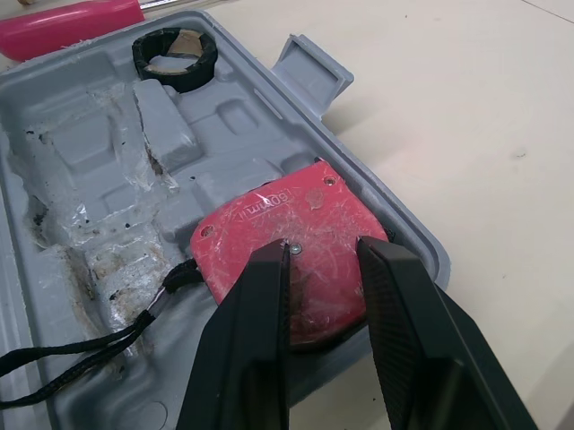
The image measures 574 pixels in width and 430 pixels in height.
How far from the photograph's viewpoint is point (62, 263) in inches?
4.74

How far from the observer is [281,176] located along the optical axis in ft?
0.463

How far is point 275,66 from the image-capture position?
171 millimetres

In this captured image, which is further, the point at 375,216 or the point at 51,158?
the point at 51,158

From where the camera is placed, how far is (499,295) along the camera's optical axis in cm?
13.1

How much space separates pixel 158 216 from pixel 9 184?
0.065m

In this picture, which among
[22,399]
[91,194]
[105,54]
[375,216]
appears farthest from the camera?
[105,54]

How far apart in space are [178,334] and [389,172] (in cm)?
11.6

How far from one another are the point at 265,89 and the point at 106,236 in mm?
102

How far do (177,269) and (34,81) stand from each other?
139mm

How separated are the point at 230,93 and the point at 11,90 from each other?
10.9cm

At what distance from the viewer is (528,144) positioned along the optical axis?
0.576 ft

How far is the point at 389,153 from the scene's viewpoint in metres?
0.174

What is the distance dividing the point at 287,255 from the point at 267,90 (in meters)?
0.111

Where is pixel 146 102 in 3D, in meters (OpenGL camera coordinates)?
(-0.070, 0.057, -0.170)

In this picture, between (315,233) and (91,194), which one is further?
(91,194)

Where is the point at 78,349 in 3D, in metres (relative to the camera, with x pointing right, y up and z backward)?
(-0.061, -0.038, -0.100)

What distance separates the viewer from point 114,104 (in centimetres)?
18.7

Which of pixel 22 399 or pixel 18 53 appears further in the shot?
pixel 18 53

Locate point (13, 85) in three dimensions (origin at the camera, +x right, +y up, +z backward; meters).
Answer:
(-0.138, 0.066, -0.172)

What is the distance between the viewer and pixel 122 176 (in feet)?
0.519

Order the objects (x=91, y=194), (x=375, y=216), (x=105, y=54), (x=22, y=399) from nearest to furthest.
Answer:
(x=22, y=399)
(x=375, y=216)
(x=91, y=194)
(x=105, y=54)

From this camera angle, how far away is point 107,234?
0.461 ft
